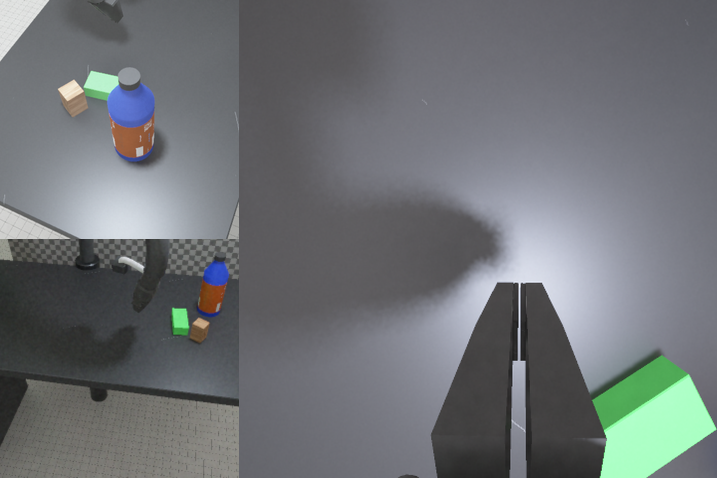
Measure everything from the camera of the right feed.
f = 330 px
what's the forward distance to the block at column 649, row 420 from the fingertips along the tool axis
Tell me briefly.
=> The block at column 649, row 420 is 24 mm ahead.
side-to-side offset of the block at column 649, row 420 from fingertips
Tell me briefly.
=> Looks like 75 mm right.
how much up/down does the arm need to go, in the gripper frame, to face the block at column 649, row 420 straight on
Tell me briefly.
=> Moving 98 mm down aligns it.
